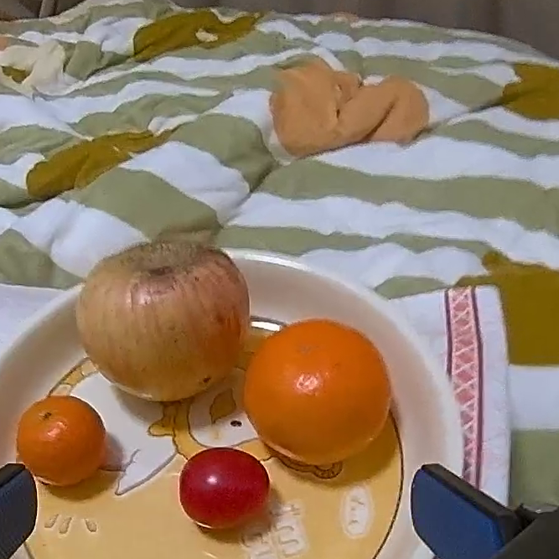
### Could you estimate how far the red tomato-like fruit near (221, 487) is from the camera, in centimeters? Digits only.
21.8

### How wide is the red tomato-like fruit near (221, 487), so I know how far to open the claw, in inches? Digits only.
1.3

